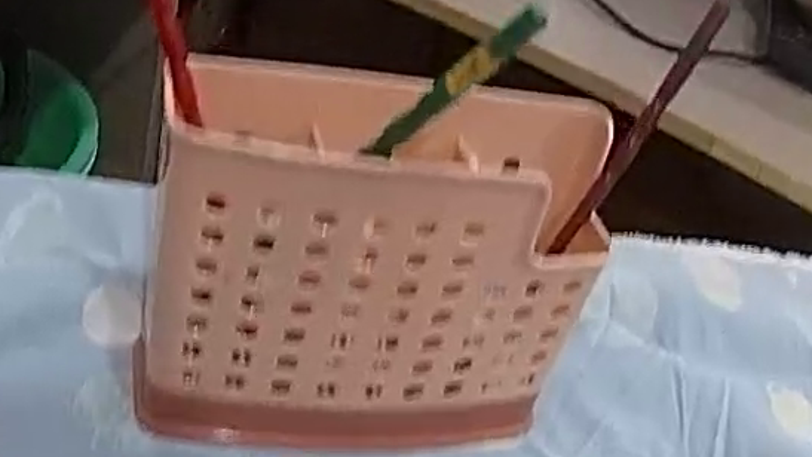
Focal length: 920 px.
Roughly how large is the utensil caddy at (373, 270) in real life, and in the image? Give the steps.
Real size ≈ 15.8 cm
Opposite edges: (355, 446), (395, 76)
Apparent size = √((395 - 355)² + (446 - 76)²) = 372 px
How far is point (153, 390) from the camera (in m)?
0.38
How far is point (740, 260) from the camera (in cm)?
54.8
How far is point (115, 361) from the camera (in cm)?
40.8
